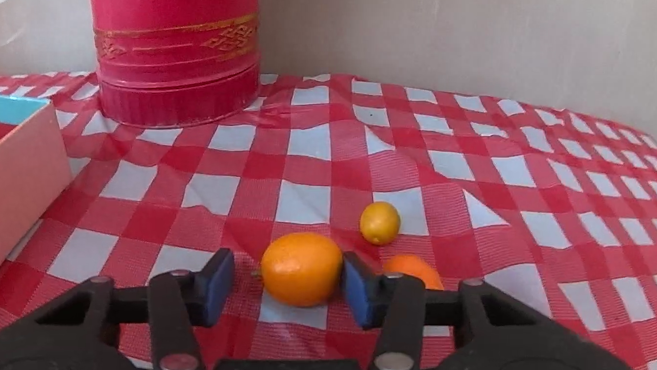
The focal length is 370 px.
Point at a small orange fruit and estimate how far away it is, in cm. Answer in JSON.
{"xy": [301, 265], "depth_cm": 14.3}
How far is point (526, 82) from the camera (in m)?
0.37
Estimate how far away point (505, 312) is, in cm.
7.3
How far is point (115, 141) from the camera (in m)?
0.26
